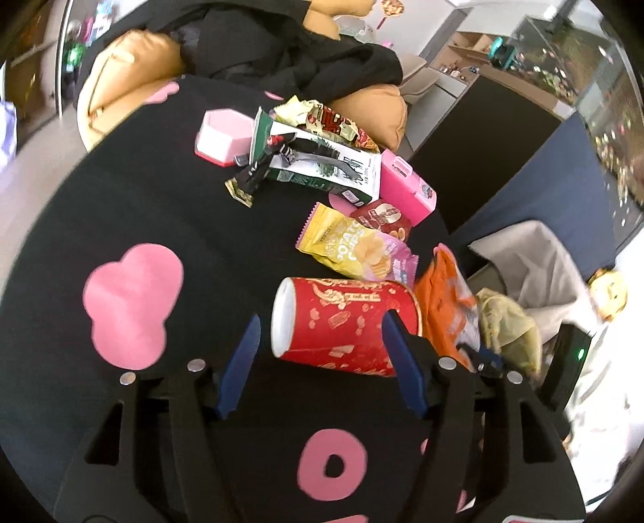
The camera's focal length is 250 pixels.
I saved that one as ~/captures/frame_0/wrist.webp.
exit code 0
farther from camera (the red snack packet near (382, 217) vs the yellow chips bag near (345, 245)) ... the red snack packet
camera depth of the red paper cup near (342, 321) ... 133 millimeters
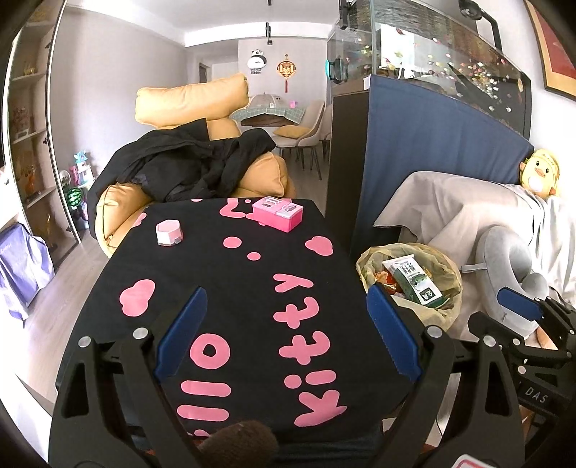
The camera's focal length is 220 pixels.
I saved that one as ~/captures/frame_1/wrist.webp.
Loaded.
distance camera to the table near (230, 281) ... 380 millimeters
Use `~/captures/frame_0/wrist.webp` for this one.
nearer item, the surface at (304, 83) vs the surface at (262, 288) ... the surface at (262, 288)
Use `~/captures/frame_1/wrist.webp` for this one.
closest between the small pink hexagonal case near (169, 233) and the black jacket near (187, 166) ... the small pink hexagonal case
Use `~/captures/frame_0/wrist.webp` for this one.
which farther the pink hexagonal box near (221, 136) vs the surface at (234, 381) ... the pink hexagonal box near (221, 136)
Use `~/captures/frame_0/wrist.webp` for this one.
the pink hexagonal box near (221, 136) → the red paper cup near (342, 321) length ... 197 millimeters
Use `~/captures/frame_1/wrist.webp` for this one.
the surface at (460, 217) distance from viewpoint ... 378 millimeters
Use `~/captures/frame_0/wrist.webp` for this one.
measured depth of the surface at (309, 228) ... 205 millimeters
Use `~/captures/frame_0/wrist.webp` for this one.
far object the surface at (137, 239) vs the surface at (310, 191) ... the surface at (310, 191)
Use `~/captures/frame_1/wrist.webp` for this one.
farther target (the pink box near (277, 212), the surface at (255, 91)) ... the surface at (255, 91)
